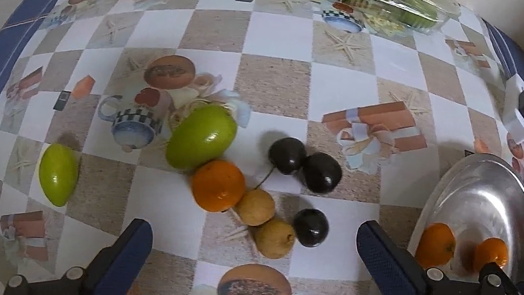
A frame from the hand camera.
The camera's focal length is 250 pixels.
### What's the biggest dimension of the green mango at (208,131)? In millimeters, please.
54

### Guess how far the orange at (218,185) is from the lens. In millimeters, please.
152

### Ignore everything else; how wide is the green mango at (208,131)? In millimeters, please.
35

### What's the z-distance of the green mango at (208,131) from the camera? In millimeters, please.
162

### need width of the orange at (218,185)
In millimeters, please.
35

